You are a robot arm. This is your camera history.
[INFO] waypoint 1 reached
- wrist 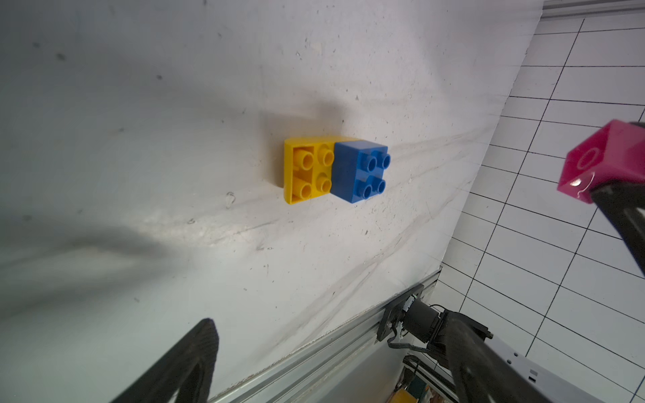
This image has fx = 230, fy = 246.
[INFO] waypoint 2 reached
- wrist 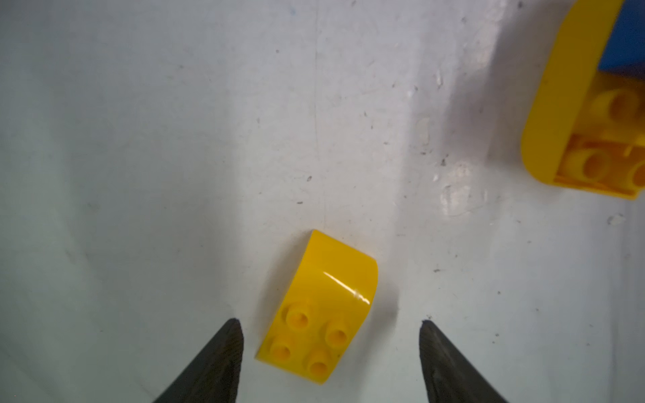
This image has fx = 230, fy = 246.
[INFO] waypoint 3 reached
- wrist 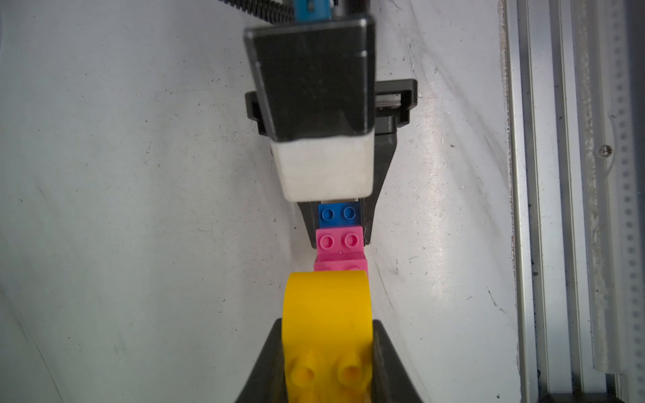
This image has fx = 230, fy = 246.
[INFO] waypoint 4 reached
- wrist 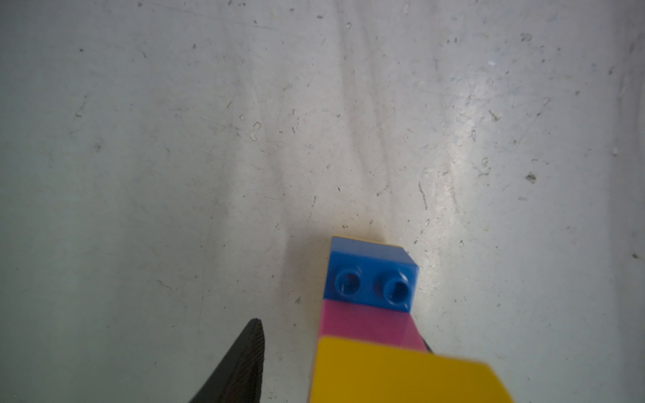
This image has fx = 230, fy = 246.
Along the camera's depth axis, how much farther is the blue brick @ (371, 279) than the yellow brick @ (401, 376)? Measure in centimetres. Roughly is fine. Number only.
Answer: 4
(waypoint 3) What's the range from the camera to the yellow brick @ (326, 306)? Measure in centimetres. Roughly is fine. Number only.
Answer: 8
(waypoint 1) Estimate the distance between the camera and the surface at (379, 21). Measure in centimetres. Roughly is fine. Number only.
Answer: 16
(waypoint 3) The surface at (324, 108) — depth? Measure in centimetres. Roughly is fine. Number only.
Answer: 6
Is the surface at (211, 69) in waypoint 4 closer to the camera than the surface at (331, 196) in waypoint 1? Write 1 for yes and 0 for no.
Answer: 1
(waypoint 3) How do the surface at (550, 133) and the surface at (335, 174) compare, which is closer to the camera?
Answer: surface at (335, 174)
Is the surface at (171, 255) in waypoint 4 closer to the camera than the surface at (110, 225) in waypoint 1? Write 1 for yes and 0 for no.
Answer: 0
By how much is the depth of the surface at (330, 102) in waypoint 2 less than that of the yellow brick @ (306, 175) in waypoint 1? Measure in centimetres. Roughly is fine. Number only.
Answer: 5
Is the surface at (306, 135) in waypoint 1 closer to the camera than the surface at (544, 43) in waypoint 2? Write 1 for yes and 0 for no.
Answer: 0
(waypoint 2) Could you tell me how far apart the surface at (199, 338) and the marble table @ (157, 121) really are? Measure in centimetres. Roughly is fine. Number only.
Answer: 9
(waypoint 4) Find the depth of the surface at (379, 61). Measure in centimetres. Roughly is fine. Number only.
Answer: 10
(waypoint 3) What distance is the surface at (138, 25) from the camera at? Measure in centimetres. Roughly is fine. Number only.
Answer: 21
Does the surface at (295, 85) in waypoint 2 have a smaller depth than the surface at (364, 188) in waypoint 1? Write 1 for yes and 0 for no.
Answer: 1
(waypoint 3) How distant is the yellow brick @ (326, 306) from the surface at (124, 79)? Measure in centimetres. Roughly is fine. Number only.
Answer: 28
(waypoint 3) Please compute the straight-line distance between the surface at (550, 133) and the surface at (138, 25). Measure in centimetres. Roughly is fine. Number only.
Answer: 39
